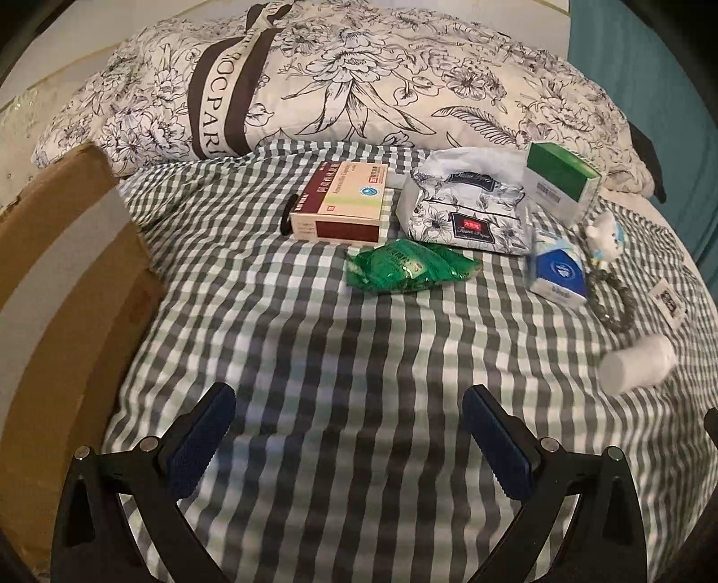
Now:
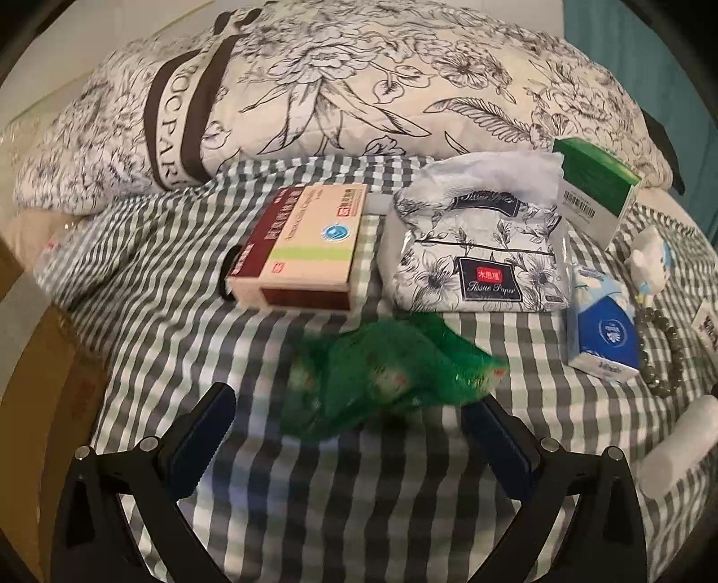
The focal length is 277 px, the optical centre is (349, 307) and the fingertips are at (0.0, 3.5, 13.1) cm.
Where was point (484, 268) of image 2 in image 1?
[469, 220]
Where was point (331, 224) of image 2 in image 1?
[365, 186]
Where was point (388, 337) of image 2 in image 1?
[410, 247]
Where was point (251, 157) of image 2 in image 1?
[290, 136]
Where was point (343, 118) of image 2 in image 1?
[368, 114]
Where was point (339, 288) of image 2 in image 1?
[373, 223]
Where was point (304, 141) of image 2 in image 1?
[335, 129]
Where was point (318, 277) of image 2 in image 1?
[359, 216]
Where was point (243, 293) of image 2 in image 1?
[299, 226]
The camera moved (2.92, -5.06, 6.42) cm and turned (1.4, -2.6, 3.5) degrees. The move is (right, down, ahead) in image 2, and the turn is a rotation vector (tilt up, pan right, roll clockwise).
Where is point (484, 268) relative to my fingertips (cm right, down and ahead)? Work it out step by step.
In image 1: (469, 220)
Lens distortion: too large to triangulate
Estimated depth ≈ 13.8 cm
Right of the camera ≈ 7.4 cm
Down from the camera ≈ -2.1 cm
From the fingertips = (right, down, depth) - fingertips = (7.4, -2.1, 13.8) - (0.0, 3.5, 13.1) = (7.4, -5.6, 0.7) cm
Between the fingers? no
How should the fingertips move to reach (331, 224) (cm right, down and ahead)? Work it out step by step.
In image 1: (365, 186)
Lens distortion: small
Without the rotation = (365, 186) rotated by (-1.4, 2.6, -3.5) degrees = (370, 192)
Shift in x = 370 - 331 = 39 px
Pixels from centre = 370 - 349 = 21 px
Depth = (focal length · move right - pixels from centre · move ahead) / shift = (277 · 2.92 - 21 · 6.42) / 39 = (808.84 - 134.82) / 39 = 674.02 / 39 = 17.3 cm
Right of the camera = (x - centre x) · depth / focal length = (331 - 349) · 17.3 / 277 = -1.1 cm
Down from the camera = (y - centre y) · depth / focal length = (224 - 307) · 17.3 / 277 = -5.2 cm
From the fingertips = (right, down, depth) - fingertips = (-1.1, -5.2, 17.3) - (0.0, 3.5, 13.1) = (-1.1, -8.7, 4.2) cm
Between the fingers? no
